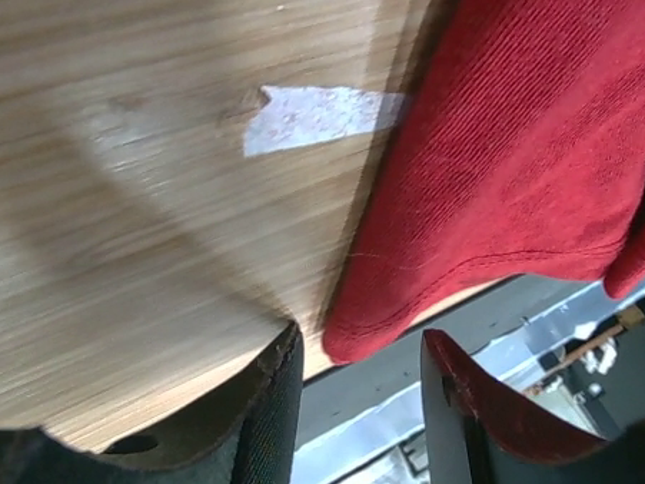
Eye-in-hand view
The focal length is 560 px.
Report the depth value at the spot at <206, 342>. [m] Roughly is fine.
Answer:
0.13 metres
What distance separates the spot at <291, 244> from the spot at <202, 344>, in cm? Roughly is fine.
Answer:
4 centimetres
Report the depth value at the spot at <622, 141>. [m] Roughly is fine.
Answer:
0.12 metres
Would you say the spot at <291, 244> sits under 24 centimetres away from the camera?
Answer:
yes
